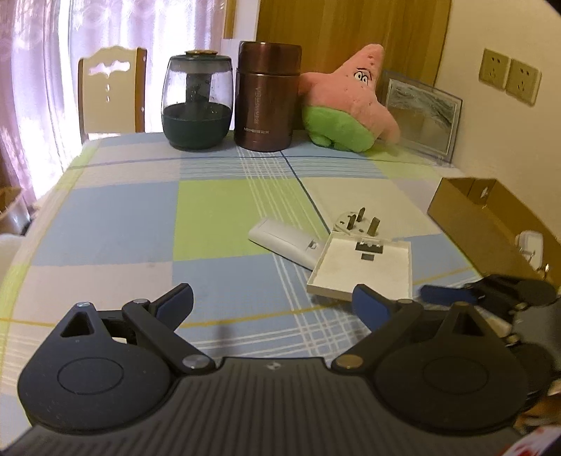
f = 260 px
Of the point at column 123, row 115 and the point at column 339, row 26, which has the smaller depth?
the point at column 339, row 26
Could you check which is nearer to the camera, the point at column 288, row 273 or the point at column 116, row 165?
the point at column 288, row 273
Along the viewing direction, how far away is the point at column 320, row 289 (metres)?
0.206m
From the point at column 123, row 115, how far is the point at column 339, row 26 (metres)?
0.900m
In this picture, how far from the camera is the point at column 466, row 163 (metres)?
0.521m
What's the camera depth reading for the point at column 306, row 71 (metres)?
0.475m
